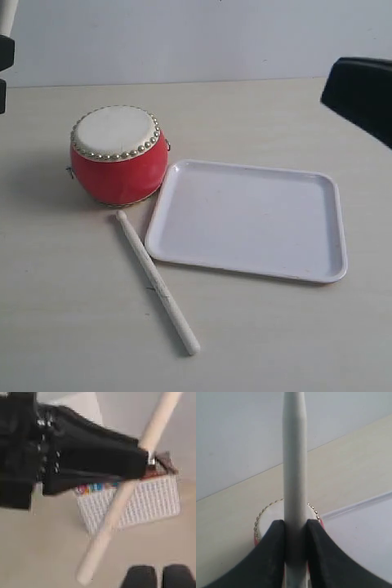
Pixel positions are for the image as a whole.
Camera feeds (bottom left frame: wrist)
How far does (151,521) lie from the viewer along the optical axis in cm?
104.7

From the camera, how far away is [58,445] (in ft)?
1.151

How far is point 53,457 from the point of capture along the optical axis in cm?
35.6

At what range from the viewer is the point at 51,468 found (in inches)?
14.20

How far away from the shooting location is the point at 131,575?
10.7 cm

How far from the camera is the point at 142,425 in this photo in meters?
1.330

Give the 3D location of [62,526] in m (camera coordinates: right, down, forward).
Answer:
(-0.080, 0.083, 1.148)

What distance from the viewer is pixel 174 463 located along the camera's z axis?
124.3 cm

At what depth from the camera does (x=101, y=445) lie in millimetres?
349

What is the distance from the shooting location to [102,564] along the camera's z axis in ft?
3.031
